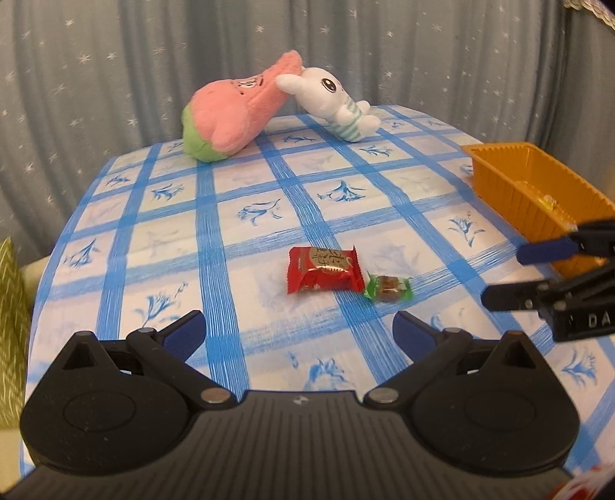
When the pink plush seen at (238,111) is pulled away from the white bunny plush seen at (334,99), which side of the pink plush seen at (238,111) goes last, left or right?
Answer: Right.
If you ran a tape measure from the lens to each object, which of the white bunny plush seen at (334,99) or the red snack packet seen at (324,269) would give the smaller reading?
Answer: The red snack packet.
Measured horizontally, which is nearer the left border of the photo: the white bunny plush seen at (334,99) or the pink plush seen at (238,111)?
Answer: The pink plush.
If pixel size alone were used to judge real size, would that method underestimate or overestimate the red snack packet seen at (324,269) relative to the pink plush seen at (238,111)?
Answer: Overestimate.
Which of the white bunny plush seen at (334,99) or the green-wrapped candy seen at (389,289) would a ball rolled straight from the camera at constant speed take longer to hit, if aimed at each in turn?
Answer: The white bunny plush.
